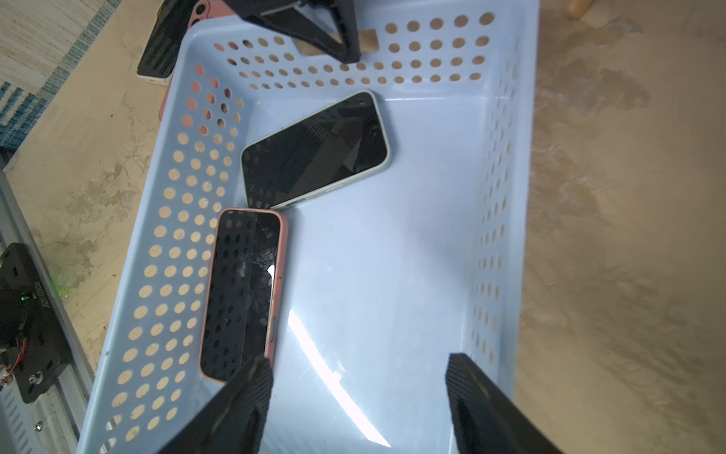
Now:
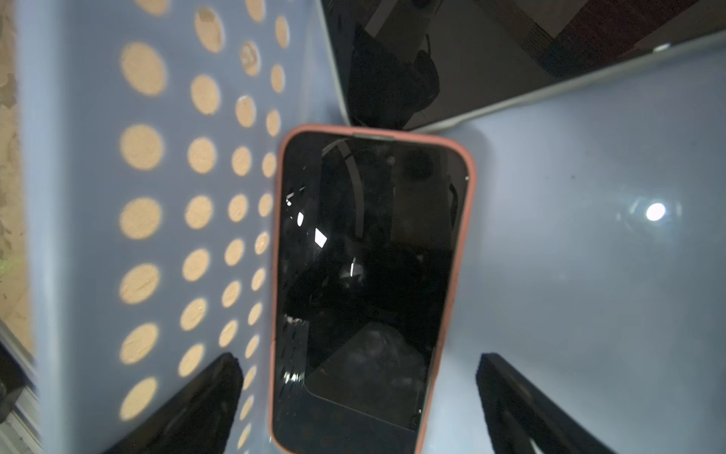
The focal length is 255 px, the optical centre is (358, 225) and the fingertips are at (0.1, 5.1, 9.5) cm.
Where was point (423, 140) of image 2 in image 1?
[266, 211]
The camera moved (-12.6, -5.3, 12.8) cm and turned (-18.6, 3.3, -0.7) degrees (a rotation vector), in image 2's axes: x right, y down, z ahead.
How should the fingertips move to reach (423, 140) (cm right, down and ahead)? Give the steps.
In image 1: (266, 211)
Lens distortion: small
Without the rotation = (266, 211) rotated by (18.6, -3.3, 0.7) degrees = (242, 120)
Parallax in x = 242 - 423 = -181 px
Pixels from centre = 242 - 358 = -116 px
Depth = (focal length · move right - pixels from centre · move ahead) / parallax = (255 · (-12.6) - (-116) · 12.8) / (-181) = (-3213 - (-1484.8)) / (-181) = -1728.2 / (-181) = 9.5 cm
Right of the camera ≈ 2.4 cm
Down from the camera ≈ -3.0 cm
Offset = (right, down, depth) - fingertips = (2.4, -3.0, 9.5) - (0.1, 5.1, 9.5) = (2.3, -8.1, 0.0) cm
Between the fingers? no
